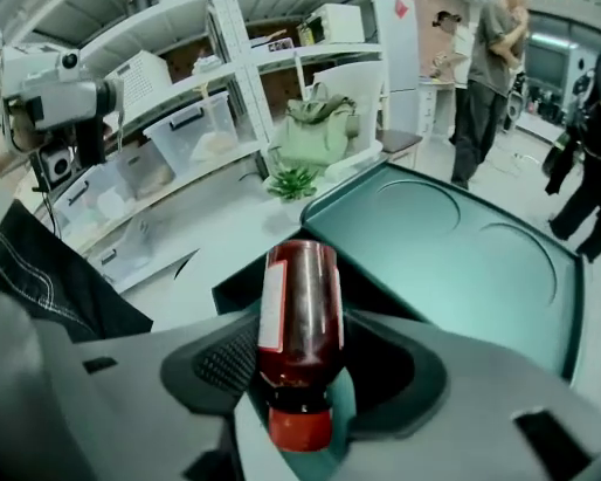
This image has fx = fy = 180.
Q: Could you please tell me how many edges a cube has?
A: A cube has twelve edges.
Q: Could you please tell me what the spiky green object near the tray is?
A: A small plant
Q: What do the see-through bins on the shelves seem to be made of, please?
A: Clear plastic
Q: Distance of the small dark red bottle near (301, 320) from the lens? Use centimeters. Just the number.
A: 9.3
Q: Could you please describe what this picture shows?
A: A gripper holds an upside-down dark red bottle with a red cap near a green tray, with shelves of plastic bins and people standing in the background.
